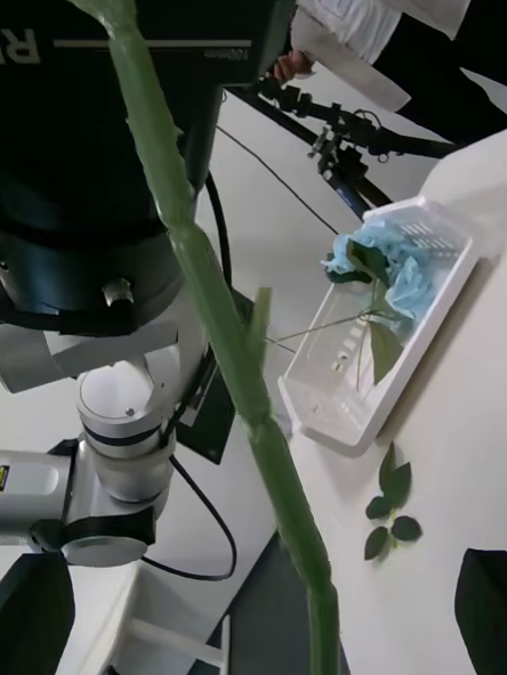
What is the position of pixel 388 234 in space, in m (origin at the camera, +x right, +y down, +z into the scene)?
(0.223, -0.170, 0.740)

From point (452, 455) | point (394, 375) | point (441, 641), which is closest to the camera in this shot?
point (441, 641)

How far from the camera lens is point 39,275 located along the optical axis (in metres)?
0.163

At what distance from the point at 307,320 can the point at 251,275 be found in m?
0.400

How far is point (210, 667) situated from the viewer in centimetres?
268.6

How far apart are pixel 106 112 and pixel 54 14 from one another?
2.5 cm

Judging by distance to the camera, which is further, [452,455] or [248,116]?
[248,116]

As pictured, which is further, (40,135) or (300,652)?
(300,652)

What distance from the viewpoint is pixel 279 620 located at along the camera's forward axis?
2.268 m

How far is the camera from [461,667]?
360mm

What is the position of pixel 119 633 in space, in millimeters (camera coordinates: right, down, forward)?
(-737, 1630, 2419)

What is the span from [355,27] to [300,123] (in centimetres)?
38.0

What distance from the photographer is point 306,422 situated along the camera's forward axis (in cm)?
66.7

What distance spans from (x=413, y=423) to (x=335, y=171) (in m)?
0.791

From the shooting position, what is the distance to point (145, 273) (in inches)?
6.81

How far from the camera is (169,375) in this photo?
29.7 cm

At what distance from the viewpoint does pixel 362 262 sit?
71.8 cm

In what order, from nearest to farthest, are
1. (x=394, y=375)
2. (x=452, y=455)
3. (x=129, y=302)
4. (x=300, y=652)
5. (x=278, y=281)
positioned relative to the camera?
1. (x=129, y=302)
2. (x=452, y=455)
3. (x=394, y=375)
4. (x=300, y=652)
5. (x=278, y=281)

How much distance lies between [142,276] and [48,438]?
2639mm

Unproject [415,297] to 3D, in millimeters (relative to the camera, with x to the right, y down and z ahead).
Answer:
(230, -58, 639)

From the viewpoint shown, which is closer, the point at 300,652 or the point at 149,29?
the point at 149,29

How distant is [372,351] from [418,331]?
6.56 inches

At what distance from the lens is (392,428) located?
0.637 m
